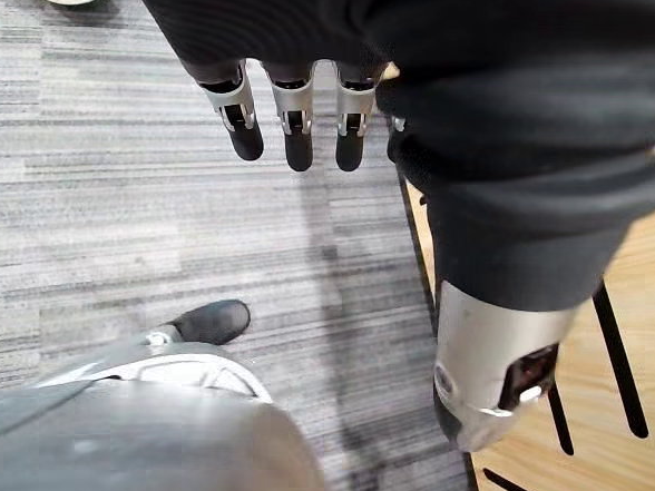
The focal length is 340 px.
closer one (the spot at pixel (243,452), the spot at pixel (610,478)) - the spot at pixel (243,452)
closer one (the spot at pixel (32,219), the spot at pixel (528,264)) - the spot at pixel (528,264)
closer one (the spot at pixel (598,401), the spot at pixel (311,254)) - the spot at pixel (598,401)
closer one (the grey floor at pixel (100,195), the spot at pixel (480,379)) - the spot at pixel (480,379)
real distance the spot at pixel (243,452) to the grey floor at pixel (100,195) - 559 mm
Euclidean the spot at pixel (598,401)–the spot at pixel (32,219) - 795 mm
